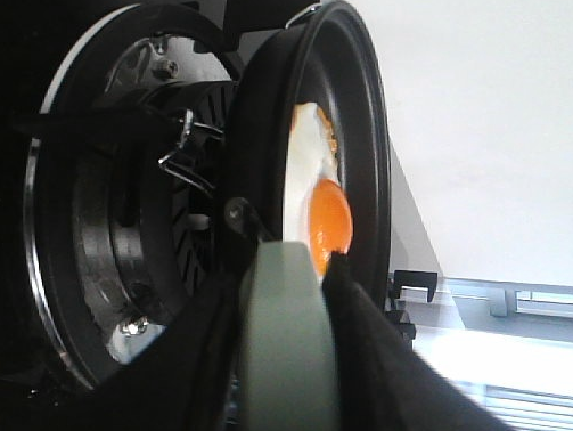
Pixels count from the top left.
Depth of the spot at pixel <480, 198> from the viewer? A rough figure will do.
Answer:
I'd estimate 831 millimeters.
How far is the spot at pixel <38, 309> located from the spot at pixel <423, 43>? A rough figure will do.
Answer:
Somewhere around 439 millimeters.
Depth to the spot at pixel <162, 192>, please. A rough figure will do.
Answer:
I'd estimate 207 millimeters.
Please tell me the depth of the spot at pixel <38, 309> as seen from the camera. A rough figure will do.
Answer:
192 millimeters from the camera.
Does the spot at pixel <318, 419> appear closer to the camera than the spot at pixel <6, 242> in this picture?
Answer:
yes
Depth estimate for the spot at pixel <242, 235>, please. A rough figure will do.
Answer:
Its depth is about 163 millimeters.
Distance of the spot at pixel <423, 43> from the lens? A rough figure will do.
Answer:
524 millimeters, roughly.
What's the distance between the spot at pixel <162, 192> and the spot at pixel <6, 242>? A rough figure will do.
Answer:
Close to 54 millimeters.
